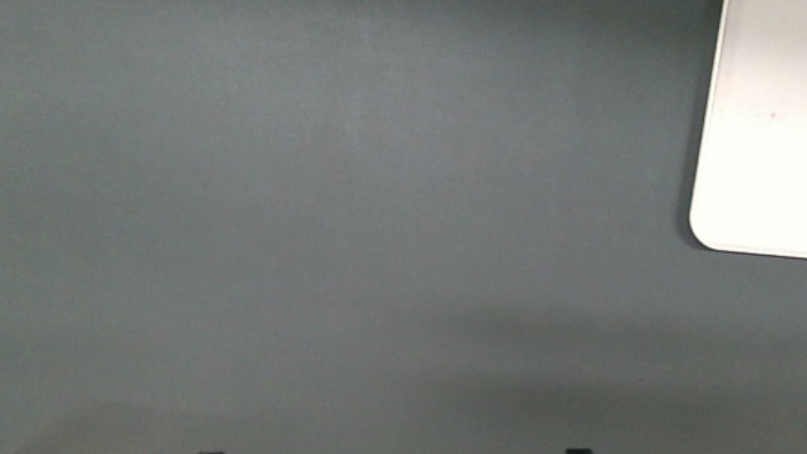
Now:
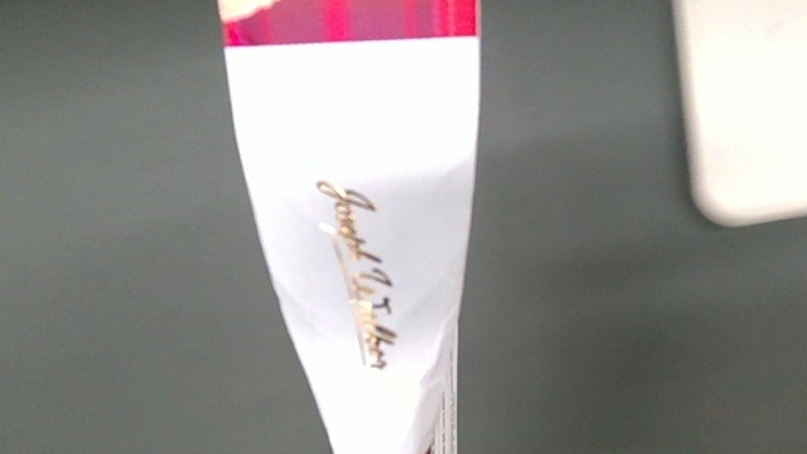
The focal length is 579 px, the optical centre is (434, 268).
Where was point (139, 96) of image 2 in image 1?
[292, 29]
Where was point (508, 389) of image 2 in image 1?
[506, 332]
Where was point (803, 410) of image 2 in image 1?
[718, 406]
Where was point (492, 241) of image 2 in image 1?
[527, 216]
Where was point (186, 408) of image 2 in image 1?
[251, 282]
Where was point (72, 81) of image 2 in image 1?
[244, 3]
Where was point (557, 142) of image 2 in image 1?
[596, 155]
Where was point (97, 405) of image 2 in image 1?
[179, 260]
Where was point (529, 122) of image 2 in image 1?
[580, 135]
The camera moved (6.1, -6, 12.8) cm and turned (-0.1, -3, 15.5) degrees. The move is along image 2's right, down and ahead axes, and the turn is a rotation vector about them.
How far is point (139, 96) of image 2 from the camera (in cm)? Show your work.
Match in image 1: (292, 29)
Lens distortion: small
With the camera's turn undone = (292, 29) rotated by (0.1, 3, -15.5) degrees = (266, 73)
Disparity in x = 266 − 139 = 127 px
Pixels from centre = 266 − 434 = -168 px
Depth = (focal length × move right − pixels from centre × move ahead) ÷ disparity = (579 × 6.1 − (-168) × 12.8) ÷ 127 = (3531.9 − (-2150.4)) ÷ 127 = 5682.3 ÷ 127 = 44.7 cm
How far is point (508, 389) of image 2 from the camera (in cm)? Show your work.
Match in image 1: (506, 332)
Lens distortion: small
With the camera's turn undone = (506, 332) rotated by (0.1, 3, -15.5) degrees = (551, 306)
Disparity in y = 306 − 389 = -83 px
Pixels from centre = 306 − 268 = 38 px
Depth = (focal length × move down − pixels from centre × move ahead) ÷ disparity = (579 × (-6) − 38 × 12.8) ÷ (-83) = (-3474 − 486.4) ÷ (-83) = -3960.4 ÷ (-83) = 47.7 cm
